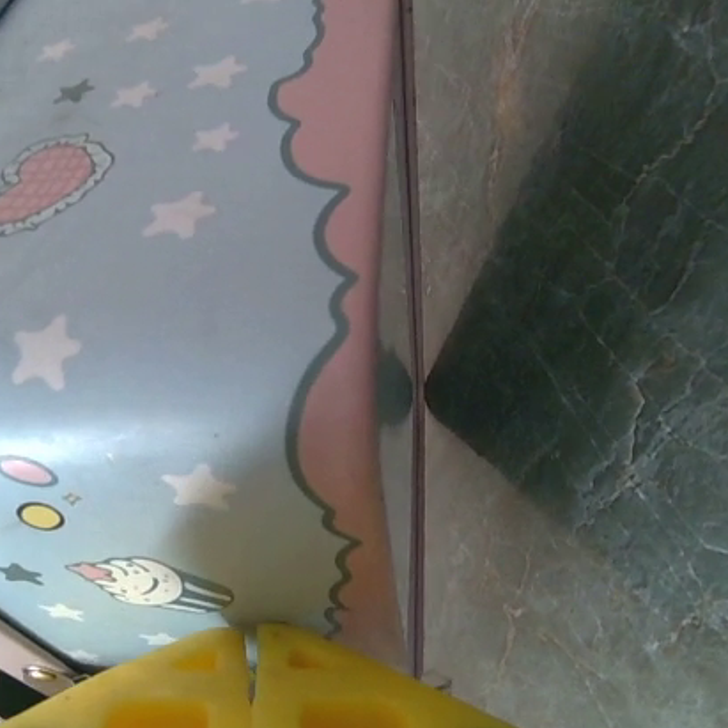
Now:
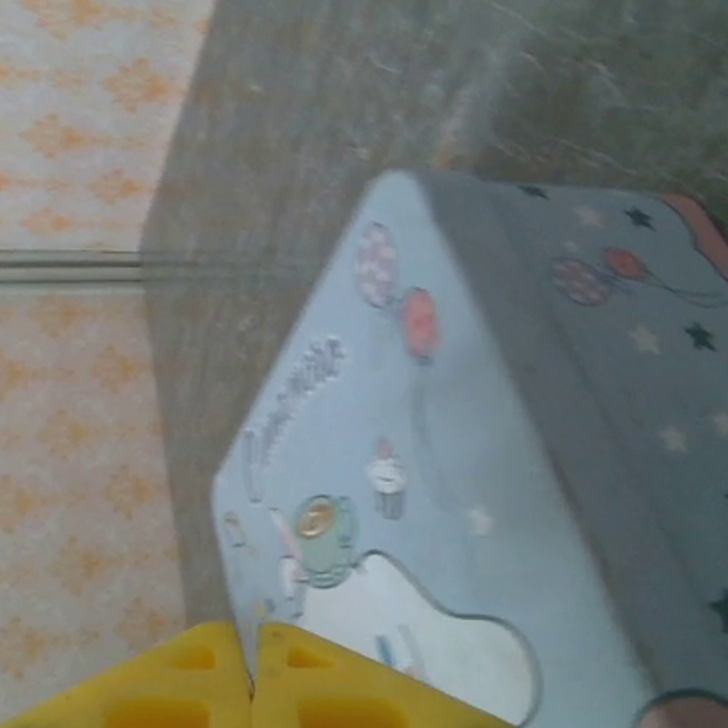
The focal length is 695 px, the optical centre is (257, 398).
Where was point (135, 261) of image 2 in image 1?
hidden
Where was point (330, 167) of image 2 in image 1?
hidden
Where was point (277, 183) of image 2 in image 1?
hidden
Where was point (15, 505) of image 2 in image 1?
hidden
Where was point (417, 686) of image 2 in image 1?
on the gripper
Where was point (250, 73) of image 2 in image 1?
out of view
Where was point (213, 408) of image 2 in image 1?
hidden
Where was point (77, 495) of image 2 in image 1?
hidden
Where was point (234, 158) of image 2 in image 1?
hidden
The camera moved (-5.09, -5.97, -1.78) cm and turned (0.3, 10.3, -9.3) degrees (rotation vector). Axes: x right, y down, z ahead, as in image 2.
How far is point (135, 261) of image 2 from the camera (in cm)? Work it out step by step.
Match in image 1: hidden, so can't triangulate
Depth ≈ 80.9 cm
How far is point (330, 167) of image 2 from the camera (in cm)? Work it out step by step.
Match in image 1: hidden, so can't triangulate
Depth ≈ 32.1 cm
